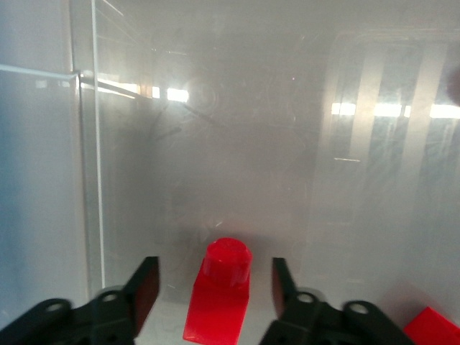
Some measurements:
Measured from the fingertips, the red block at pixel (430, 328) is 13.3 cm away.
